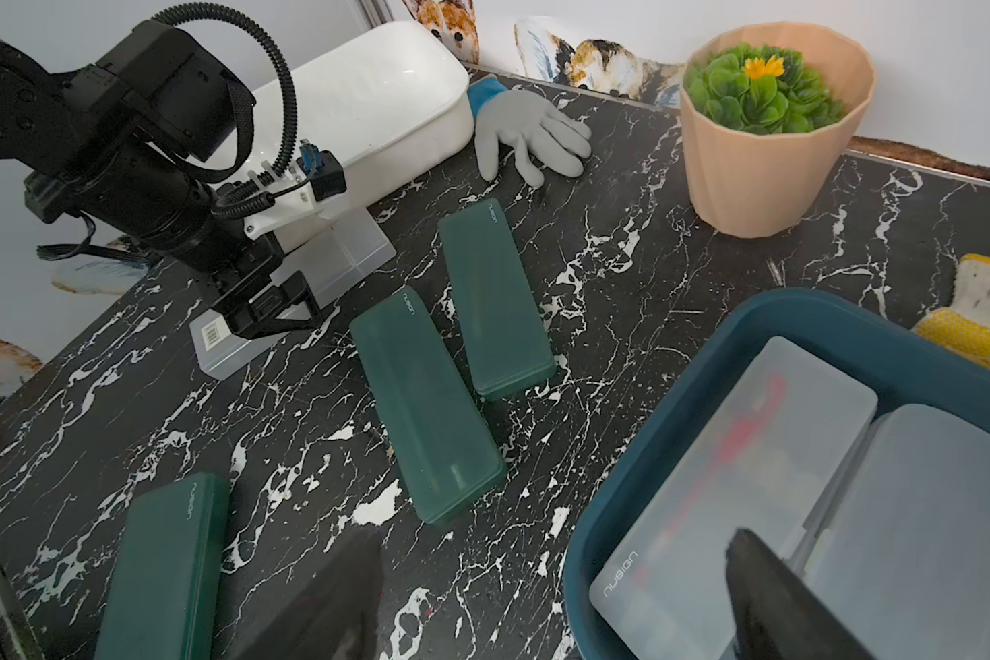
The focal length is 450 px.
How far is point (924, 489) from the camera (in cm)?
24.9
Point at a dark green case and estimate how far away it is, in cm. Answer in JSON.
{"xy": [158, 620], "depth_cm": 32.7}
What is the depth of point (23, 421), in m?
0.478
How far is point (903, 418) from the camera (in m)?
0.267
